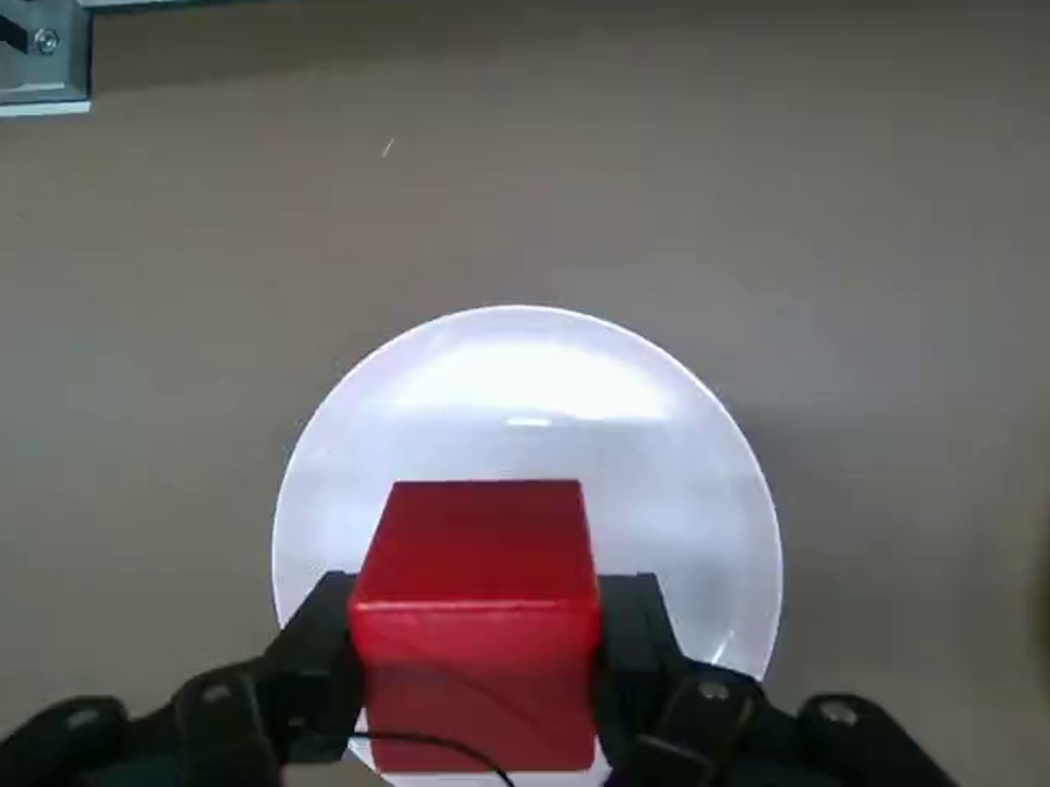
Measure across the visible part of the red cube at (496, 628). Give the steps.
True size ≈ 4.6 cm
Opposite edges: (350, 628), (601, 628)
Apparent size = 601 − 350 = 251 px
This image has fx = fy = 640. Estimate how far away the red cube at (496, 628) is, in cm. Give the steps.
Distance = focal length × true size ÷ apparent size = 640 × 4.6 ÷ 251 = 11.7 cm
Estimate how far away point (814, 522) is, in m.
0.227
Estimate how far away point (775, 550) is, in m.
0.213
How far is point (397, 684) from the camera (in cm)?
12.0
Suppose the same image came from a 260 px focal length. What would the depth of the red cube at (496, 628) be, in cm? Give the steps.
Distance = focal length × true size ÷ apparent size = 260 × 4.6 ÷ 251 = 4.8 cm
